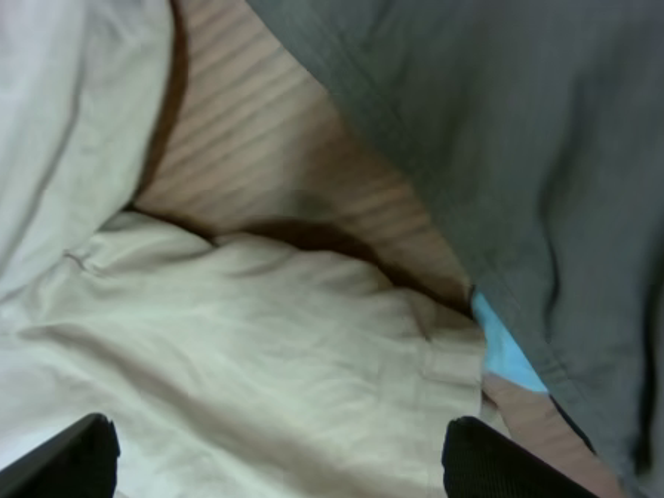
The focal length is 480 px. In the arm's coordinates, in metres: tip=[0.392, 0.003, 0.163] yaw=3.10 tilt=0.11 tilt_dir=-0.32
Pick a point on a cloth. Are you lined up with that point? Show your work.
Cloth: at (21, 310)
Where the gripper would land: (315, 206)
Gap right in the picture ~ -0.179 m
Gap up in the picture ~ -0.074 m
Picture right, in the arm's axes = (cos(yaw), sin(yaw)) = (cos(3.10), sin(3.10)) = (-0.999, 0.042)
Picture up, in the arm's axes = (-sin(yaw), cos(yaw)) = (-0.042, -0.999)
Move = gap right * picture right + gap up * picture up = -0.179 * (-0.999, 0.042) + (-0.074) * (-0.042, -0.999) = (0.182, 0.066) m
Goal = tip + move = (0.392, 0.003) + (0.182, 0.066) = (0.574, 0.069) m
Distance to move = sqrt(0.182**2 + 0.066**2) = 0.194 m
Lined up (within 0.02 m)? 0.194 >= 0.02, so no
